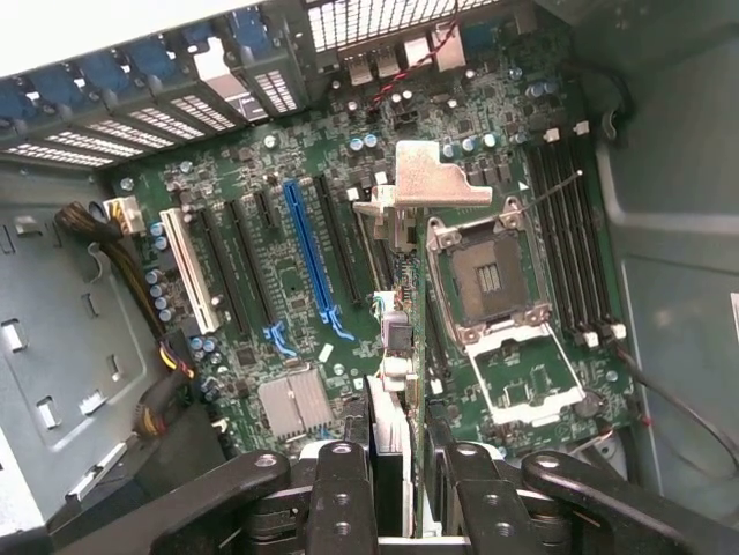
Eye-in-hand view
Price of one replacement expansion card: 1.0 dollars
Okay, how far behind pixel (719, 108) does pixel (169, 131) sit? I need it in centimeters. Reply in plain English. It's 4.8 cm deeper.
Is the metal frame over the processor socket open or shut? It's open
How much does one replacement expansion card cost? 1.0 dollars
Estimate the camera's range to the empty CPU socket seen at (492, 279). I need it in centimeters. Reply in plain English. That's 32.2 cm.
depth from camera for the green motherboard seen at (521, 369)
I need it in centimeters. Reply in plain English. Close to 33.7 cm.
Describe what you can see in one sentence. My gripper is holding a circuit card with a metal bracket upright above a green motherboard inside an open computer case.
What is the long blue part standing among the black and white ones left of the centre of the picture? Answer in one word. Slot
